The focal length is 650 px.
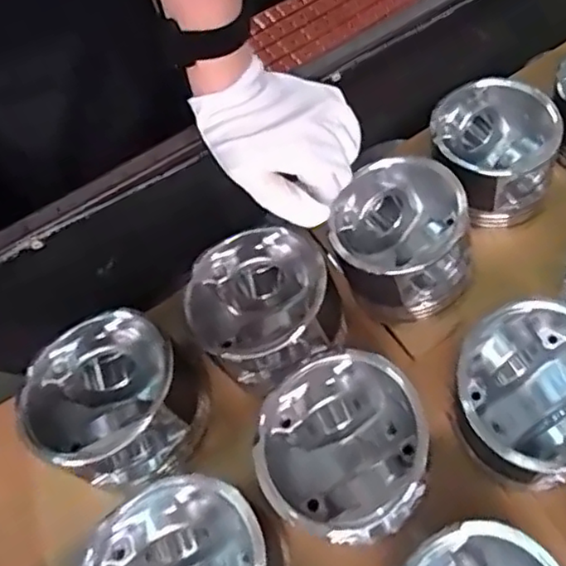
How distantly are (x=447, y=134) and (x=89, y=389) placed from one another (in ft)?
1.170

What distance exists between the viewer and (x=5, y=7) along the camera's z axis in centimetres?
46.6

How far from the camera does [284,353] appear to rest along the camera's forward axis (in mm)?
517

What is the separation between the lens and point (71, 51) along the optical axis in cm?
48.0

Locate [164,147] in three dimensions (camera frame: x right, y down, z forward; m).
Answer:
(-0.091, -0.108, 0.516)

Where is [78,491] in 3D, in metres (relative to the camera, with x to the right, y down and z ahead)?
(-0.152, 0.155, 0.569)

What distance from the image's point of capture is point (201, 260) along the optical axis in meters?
0.541

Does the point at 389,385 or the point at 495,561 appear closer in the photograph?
the point at 495,561

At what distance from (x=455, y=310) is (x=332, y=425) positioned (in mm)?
173

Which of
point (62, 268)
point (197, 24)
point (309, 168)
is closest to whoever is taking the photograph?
point (197, 24)

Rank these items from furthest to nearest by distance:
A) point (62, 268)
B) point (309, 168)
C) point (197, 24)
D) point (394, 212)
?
1. point (62, 268)
2. point (394, 212)
3. point (309, 168)
4. point (197, 24)

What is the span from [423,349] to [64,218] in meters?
0.304

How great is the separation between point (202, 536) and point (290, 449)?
0.077 m

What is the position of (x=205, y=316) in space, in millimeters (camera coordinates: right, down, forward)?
(-58, 23, 548)

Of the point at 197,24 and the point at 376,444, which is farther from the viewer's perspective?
the point at 376,444

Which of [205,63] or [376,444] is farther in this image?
[376,444]

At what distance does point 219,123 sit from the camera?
473 mm

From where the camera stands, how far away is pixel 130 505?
0.463 meters

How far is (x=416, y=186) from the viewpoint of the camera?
53.9 centimetres

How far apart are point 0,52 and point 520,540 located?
47.1cm

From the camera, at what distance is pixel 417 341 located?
1.843ft

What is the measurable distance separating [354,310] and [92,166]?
0.822 ft

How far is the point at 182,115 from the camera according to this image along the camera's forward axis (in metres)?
0.632
